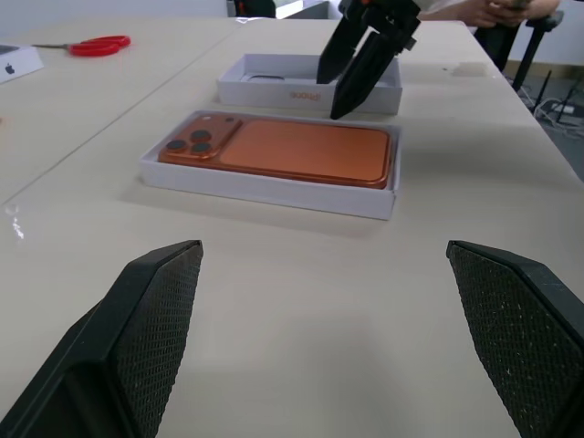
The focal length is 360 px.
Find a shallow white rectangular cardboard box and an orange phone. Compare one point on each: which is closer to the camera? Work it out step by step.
Shallow white rectangular cardboard box: pixel (19, 59), depth ≈ 44.5 cm
Orange phone: pixel (252, 148), depth ≈ 24.6 cm
Comparison: 24.6 < 44.5
Closer to the camera: orange phone
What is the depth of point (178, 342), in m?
0.082
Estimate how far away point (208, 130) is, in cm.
26.5
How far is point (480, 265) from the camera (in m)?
0.086
